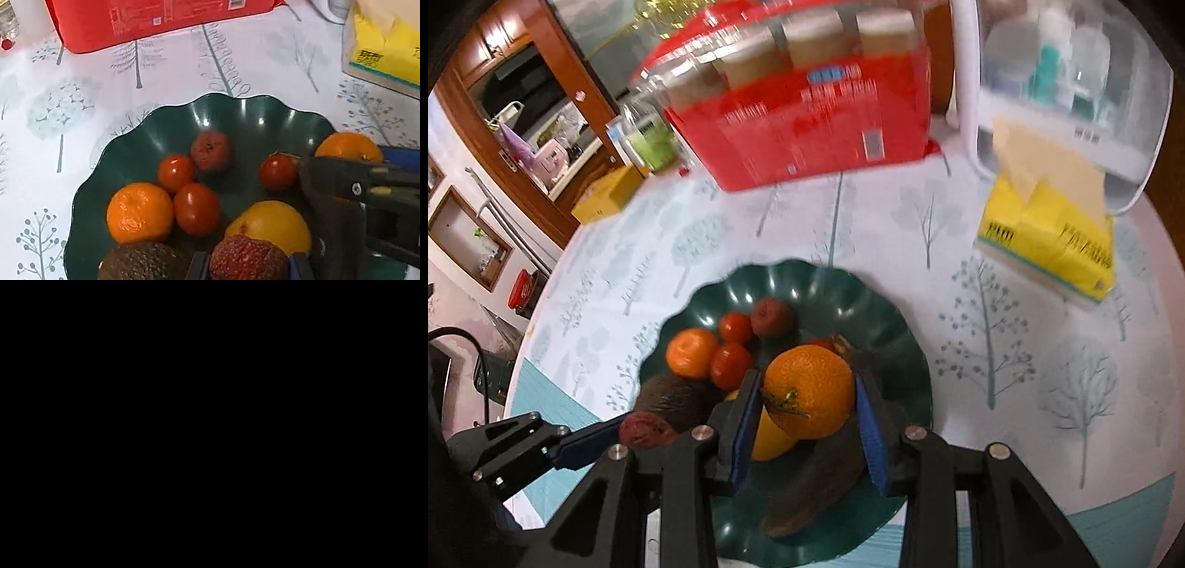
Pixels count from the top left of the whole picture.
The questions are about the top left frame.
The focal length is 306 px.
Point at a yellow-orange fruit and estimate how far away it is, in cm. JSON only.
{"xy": [272, 226], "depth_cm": 17.0}
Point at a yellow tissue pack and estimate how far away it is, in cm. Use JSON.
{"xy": [401, 52], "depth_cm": 27.5}
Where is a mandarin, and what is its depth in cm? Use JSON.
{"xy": [140, 212], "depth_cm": 18.3}
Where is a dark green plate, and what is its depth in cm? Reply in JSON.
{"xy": [147, 136], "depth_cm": 22.9}
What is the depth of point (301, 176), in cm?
22.6
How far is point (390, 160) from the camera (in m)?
0.152
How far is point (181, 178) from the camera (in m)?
0.209
